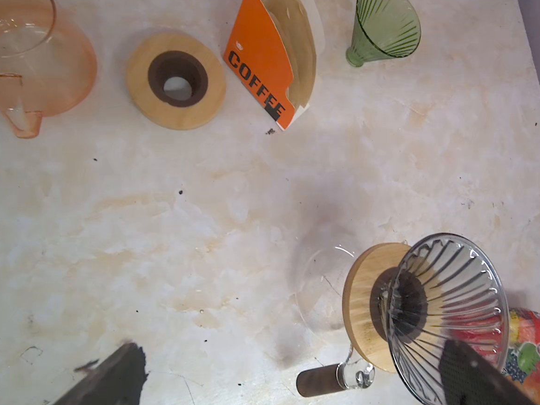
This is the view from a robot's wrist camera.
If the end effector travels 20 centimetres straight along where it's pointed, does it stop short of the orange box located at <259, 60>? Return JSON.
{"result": true}
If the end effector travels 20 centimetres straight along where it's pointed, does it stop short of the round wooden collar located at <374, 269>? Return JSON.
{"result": false}
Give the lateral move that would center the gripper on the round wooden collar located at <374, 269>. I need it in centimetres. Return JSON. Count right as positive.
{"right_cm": 7.4}
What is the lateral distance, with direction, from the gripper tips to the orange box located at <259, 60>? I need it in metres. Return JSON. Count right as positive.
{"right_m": -0.029}
